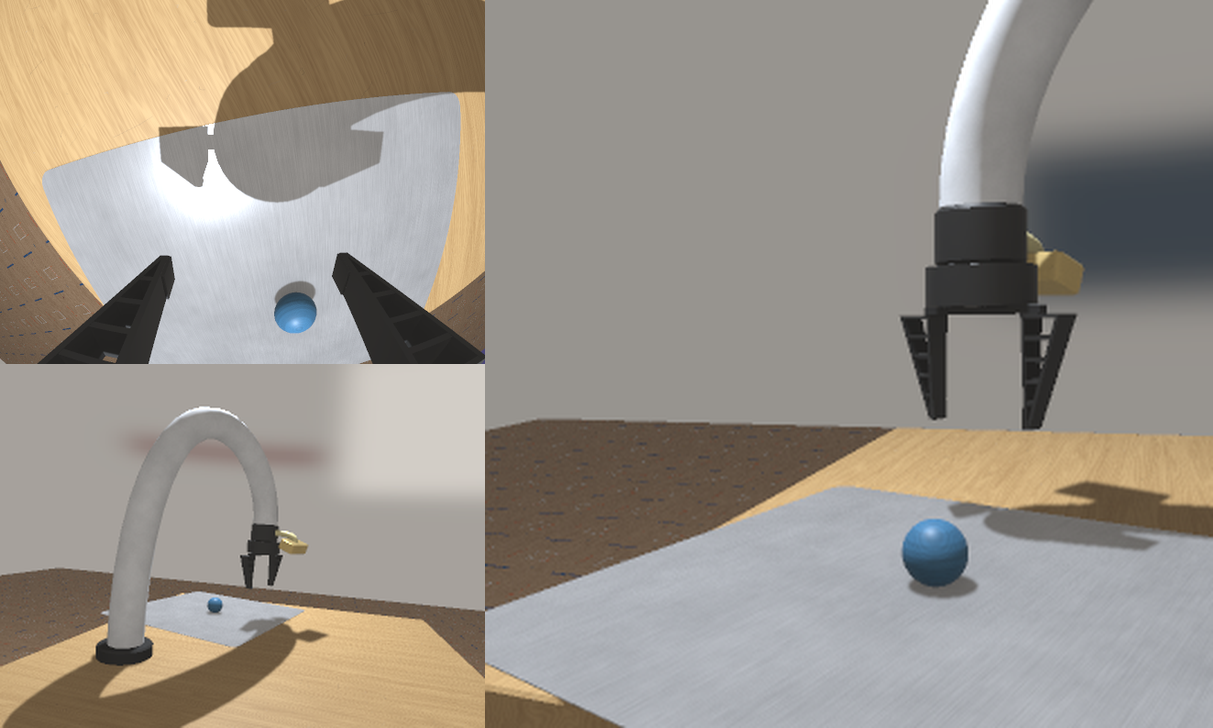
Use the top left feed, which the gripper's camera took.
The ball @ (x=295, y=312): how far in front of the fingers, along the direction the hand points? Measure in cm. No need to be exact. 5 centimetres
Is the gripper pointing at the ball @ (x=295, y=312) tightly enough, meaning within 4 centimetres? No
